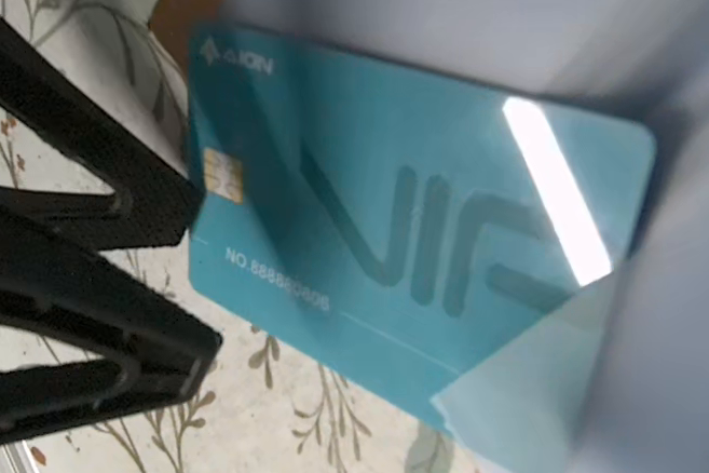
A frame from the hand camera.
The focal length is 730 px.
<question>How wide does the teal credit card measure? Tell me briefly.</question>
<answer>A grasp on the teal credit card requires a jaw opening of about 5.6 cm.</answer>
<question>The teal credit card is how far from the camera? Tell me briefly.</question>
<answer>The teal credit card is at a depth of 12.1 cm.</answer>
